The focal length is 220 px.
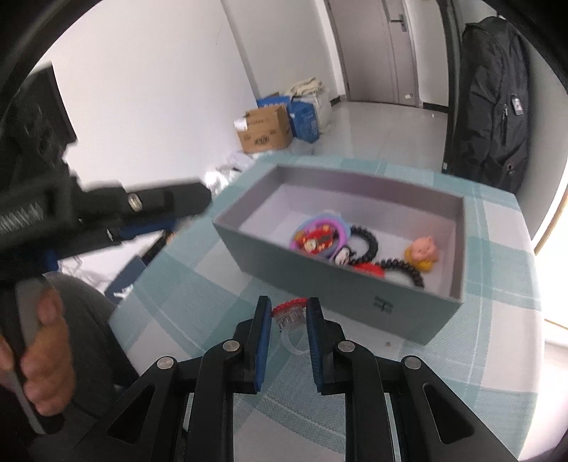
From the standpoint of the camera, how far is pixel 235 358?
71mm

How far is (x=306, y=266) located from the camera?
13.1 cm

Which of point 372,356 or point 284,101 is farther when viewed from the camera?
point 284,101

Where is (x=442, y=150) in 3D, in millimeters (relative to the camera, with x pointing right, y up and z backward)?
(973, 615, -1045)

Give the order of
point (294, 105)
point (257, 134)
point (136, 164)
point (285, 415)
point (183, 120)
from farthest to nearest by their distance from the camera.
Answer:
point (294, 105) → point (257, 134) → point (183, 120) → point (136, 164) → point (285, 415)

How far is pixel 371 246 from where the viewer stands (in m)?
0.185

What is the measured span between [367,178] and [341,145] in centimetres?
128.0

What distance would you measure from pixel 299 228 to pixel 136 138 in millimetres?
944

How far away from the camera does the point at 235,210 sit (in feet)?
0.608

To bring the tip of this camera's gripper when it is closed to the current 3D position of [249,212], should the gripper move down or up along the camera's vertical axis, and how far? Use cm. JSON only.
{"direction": "up", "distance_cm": 6.8}

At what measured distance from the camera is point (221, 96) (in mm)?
952

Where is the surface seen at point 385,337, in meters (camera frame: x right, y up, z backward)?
(0.068, -0.064, -0.136)

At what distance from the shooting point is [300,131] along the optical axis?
3.948 ft

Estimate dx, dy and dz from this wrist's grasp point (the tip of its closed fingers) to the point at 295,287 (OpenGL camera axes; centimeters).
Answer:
(0.3, 0.5, -3.6)

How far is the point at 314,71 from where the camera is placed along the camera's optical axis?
154.8cm

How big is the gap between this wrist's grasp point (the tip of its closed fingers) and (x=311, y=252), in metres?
0.060

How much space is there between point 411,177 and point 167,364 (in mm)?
313

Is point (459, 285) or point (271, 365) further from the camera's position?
point (271, 365)

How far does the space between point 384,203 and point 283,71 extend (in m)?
1.687

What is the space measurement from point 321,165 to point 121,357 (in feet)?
1.209

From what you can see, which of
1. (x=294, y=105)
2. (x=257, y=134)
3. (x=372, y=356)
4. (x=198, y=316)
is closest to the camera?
(x=372, y=356)

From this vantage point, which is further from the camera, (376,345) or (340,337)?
(376,345)

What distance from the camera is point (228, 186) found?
33.2 centimetres

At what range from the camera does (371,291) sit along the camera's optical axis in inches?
4.45

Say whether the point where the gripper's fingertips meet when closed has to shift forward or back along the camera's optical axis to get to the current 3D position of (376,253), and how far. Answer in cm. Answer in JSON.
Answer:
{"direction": "forward", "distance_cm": 5.2}

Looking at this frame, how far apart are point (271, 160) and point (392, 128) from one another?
1.466 meters

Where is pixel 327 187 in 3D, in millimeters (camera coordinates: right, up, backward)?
(36, 56, -201)
